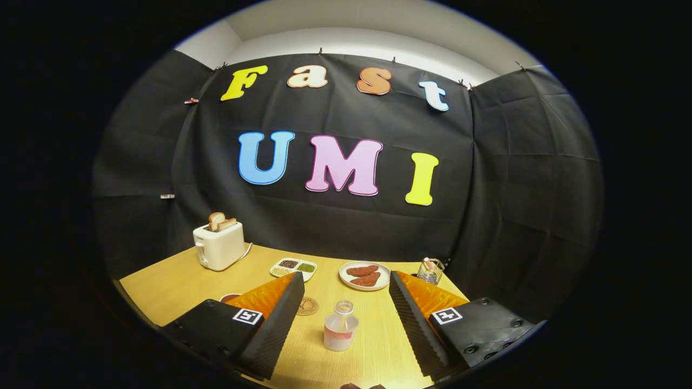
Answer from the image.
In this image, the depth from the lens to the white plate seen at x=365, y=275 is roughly 60.1 cm.
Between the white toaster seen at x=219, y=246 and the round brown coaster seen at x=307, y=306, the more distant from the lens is the white toaster.
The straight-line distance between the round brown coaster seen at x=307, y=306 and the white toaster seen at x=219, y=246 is 38.1 cm.
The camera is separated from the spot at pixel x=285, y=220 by 84.3 cm.
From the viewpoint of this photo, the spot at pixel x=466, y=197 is 90.4 cm away.
